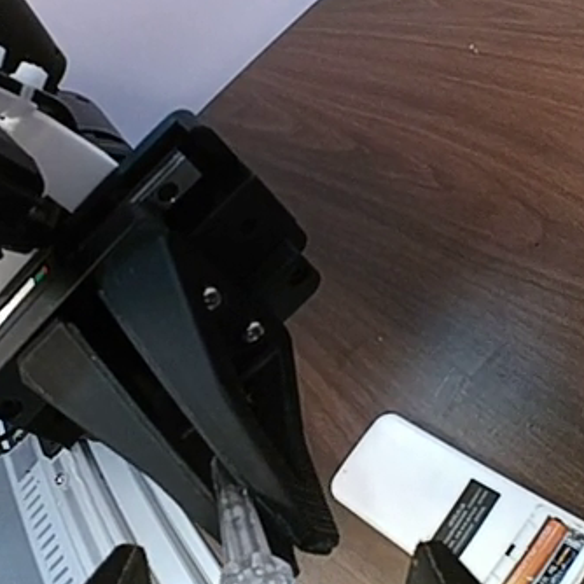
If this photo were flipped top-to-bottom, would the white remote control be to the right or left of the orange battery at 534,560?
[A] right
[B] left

B

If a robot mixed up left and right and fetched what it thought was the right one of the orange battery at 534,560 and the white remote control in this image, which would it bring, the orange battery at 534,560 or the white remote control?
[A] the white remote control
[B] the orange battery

A

